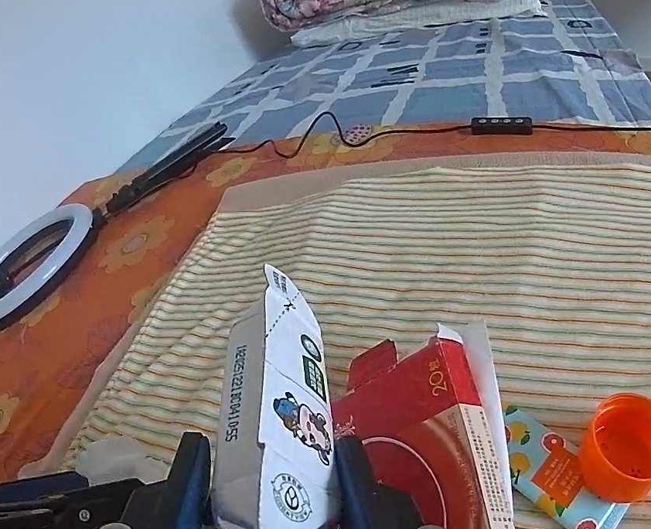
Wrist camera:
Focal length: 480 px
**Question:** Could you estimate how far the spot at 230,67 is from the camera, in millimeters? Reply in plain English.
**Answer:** The estimated depth of the spot at 230,67 from the camera is 1242 mm.

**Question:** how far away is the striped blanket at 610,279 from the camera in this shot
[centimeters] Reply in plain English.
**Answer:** Looking through the camera, the striped blanket at 610,279 is about 26.3 cm away.

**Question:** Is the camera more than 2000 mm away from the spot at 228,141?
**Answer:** nope

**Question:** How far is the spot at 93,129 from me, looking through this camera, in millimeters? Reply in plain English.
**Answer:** The spot at 93,129 appears at a camera distance of 858 mm.

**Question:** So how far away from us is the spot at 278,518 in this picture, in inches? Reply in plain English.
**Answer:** From the viewpoint of this photo, the spot at 278,518 is 3.4 in away.

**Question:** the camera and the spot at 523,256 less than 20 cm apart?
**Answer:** nope

